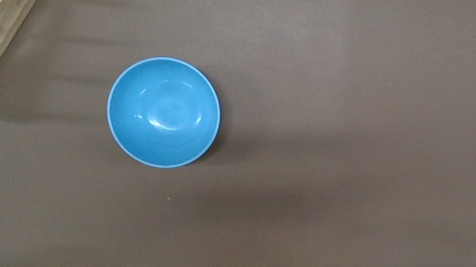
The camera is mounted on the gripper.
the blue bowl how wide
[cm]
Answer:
roughly 13.8 centimetres
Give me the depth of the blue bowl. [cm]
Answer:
roughly 50.3 centimetres
